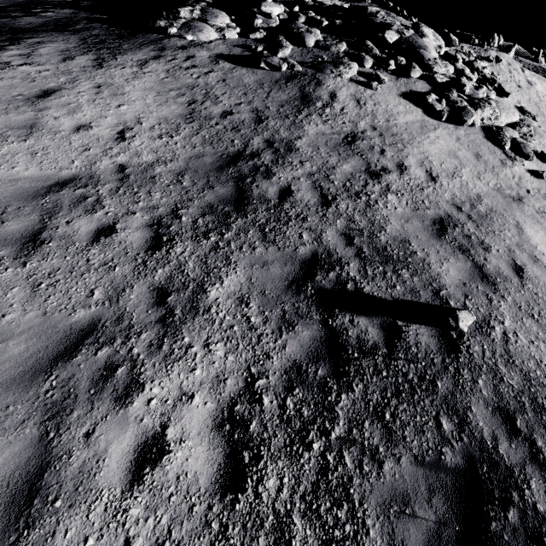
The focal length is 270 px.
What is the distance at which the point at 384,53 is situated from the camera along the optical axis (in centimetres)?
1298

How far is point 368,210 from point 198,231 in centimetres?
427

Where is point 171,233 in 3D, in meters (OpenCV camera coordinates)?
(-2.10, -0.83, 5.68)

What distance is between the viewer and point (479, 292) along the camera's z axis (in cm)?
575

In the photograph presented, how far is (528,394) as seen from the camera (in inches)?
175

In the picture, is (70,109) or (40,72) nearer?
(70,109)

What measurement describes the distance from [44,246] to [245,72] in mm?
9823

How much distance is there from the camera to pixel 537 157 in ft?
37.3

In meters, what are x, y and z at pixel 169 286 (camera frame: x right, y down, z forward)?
(-1.84, 0.23, 4.85)

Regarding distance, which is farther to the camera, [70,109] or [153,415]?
[70,109]

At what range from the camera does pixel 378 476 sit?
358 cm

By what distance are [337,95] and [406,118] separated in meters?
2.85

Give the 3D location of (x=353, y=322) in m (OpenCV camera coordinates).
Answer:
(1.46, 0.89, 4.96)

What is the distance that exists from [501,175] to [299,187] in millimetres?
8048

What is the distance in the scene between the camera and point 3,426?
10.5ft

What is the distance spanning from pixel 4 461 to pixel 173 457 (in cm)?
177

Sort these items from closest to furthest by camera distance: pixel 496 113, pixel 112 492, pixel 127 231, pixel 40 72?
pixel 112 492 → pixel 127 231 → pixel 40 72 → pixel 496 113

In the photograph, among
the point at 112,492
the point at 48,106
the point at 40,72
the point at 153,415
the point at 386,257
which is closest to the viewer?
the point at 112,492

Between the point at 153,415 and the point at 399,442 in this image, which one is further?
the point at 399,442

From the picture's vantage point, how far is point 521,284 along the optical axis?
616cm

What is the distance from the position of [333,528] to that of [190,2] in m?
20.3

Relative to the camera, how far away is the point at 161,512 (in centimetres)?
293

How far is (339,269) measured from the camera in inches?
224
